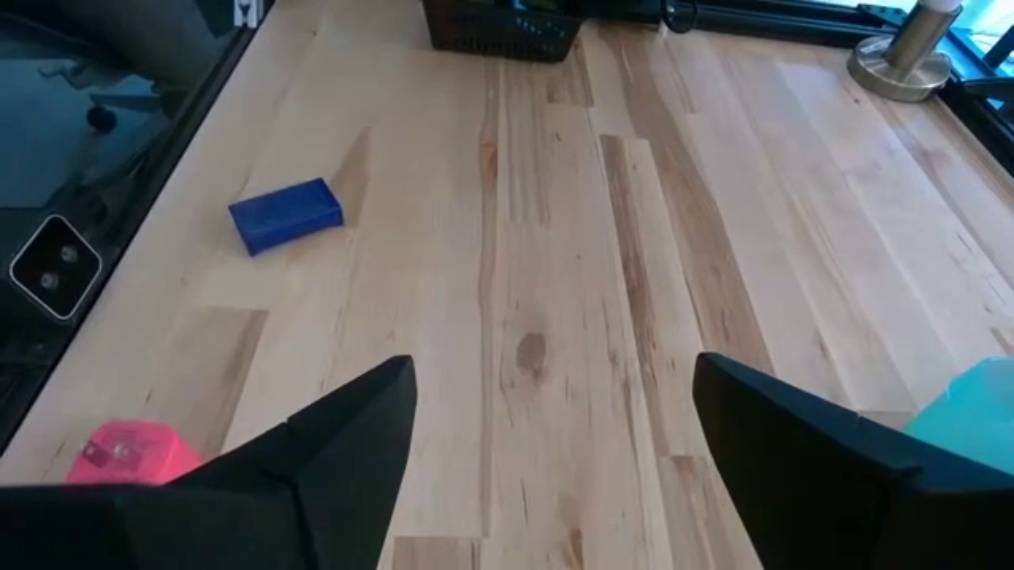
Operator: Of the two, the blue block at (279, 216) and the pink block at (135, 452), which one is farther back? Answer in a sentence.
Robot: Between the blue block at (279, 216) and the pink block at (135, 452), the more distant from the lens is the blue block.
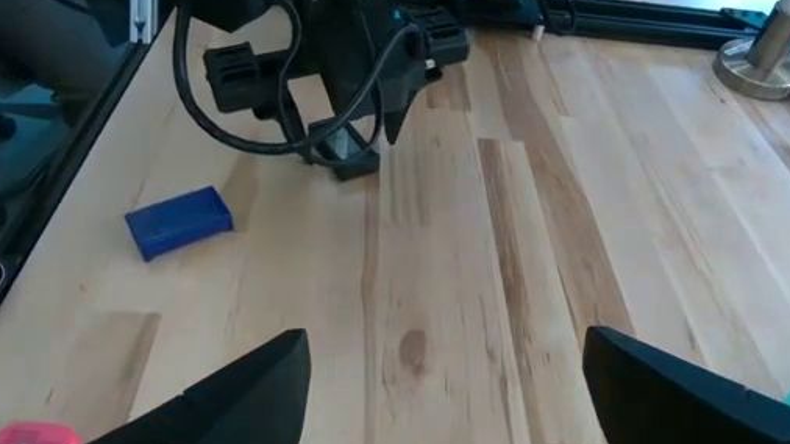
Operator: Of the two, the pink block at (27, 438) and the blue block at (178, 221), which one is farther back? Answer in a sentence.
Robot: Between the pink block at (27, 438) and the blue block at (178, 221), the more distant from the lens is the blue block.
